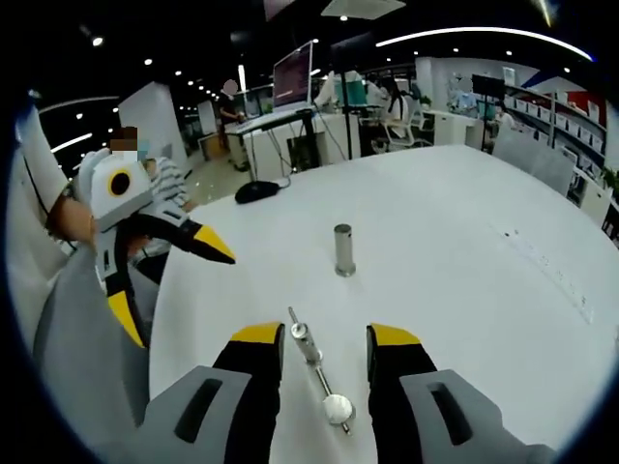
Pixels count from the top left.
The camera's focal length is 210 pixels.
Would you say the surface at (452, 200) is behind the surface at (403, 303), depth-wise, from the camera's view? Yes.
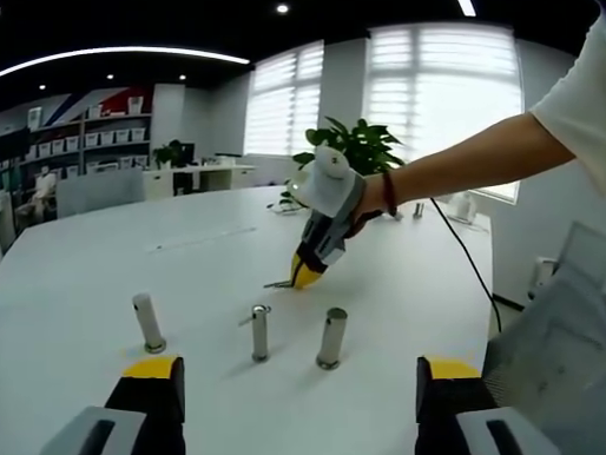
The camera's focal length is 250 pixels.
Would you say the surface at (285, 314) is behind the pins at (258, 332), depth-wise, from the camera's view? Yes.
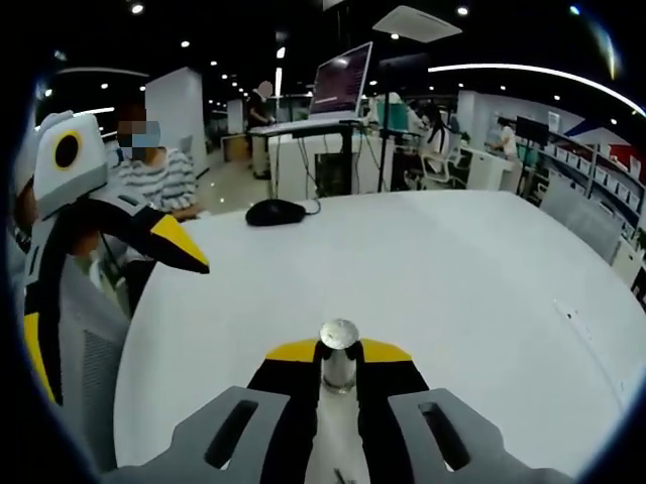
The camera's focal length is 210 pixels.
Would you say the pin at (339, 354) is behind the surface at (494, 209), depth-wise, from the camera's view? No.
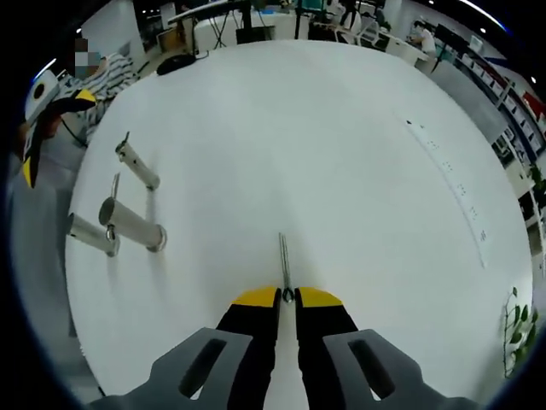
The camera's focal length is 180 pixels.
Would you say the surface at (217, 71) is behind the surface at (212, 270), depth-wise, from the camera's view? Yes.
